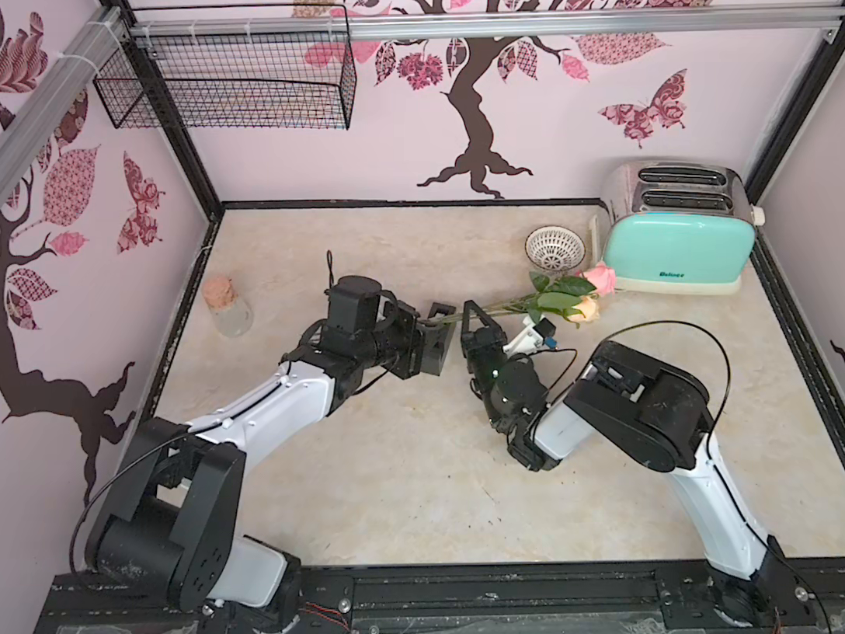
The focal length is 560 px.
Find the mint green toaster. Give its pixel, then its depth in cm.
(662, 242), 101.6 cm
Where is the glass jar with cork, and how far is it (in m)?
(233, 315), 0.984 m
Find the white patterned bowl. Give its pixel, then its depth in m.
(554, 246), 1.128 m
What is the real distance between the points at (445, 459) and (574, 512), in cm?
20.8
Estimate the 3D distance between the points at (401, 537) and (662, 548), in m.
0.372
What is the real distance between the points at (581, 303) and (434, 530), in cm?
40.2
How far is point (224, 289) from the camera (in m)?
0.953
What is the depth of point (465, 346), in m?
0.828
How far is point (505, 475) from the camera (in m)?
0.868
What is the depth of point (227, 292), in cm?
95.4
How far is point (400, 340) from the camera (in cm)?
77.9
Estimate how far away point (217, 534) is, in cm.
45.2
